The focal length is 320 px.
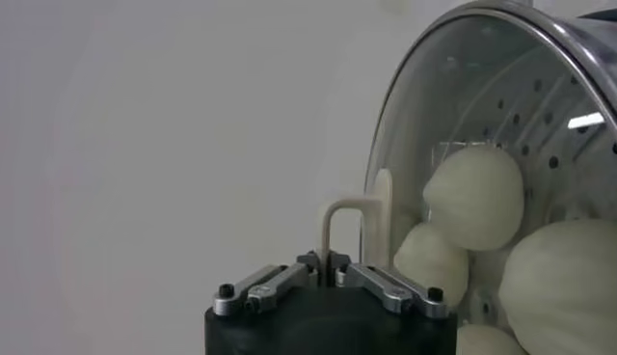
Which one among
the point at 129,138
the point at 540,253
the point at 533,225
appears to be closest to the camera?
the point at 540,253

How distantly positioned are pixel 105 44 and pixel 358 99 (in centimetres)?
38.9

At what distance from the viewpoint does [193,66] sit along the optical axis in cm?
48.1

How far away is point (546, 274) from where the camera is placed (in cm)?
13.5

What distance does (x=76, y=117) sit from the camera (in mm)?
465

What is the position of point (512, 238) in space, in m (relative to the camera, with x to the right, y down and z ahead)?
(0.140, 0.041, 0.218)

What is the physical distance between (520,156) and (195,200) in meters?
0.42

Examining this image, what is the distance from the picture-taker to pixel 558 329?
0.13 meters

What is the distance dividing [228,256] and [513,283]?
41.7cm

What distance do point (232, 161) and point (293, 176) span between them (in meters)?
0.10

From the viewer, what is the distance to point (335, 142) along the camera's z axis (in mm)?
501

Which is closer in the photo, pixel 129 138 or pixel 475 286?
pixel 475 286

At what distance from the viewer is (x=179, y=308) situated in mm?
485

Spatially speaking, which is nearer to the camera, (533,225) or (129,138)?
(533,225)

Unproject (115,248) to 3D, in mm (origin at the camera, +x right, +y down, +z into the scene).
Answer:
(-294, 105, 474)

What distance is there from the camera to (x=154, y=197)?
481mm

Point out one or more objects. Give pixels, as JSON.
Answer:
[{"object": "cover", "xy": [463, 116]}]

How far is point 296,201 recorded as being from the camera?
499mm
